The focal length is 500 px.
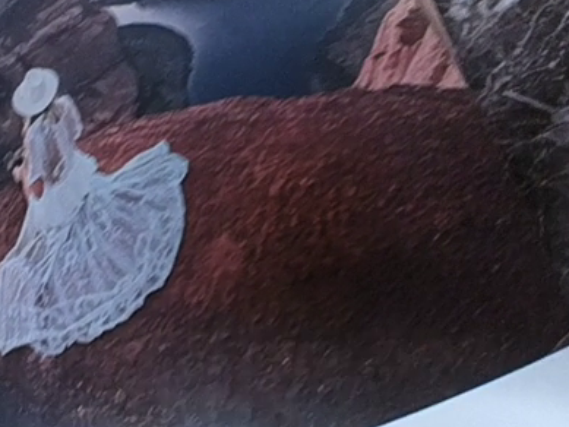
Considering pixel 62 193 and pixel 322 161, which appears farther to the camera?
pixel 62 193

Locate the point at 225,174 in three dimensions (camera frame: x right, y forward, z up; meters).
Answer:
(-0.019, 0.164, 0.013)

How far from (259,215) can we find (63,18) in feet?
0.414

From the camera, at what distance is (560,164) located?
0.140 metres

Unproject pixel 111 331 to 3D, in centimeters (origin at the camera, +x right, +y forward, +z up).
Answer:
(-6.2, 17.0, -4.2)

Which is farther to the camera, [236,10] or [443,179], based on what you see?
[236,10]

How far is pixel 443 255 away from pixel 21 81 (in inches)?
7.24

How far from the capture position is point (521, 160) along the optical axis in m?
0.143

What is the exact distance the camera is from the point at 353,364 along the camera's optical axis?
0.147 m

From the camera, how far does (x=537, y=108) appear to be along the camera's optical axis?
0.470 ft

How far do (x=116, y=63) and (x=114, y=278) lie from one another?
0.082 meters

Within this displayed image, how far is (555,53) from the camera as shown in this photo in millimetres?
143

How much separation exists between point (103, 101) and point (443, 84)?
0.404 ft

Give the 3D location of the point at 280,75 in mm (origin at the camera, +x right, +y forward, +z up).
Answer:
(-1, 163, 46)

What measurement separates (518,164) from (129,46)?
0.145 meters

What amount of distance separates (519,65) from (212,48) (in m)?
0.105

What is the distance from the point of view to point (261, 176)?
161 millimetres

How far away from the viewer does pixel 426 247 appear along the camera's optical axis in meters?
0.145

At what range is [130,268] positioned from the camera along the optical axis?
0.557 feet

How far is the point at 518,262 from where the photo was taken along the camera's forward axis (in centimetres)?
13.8
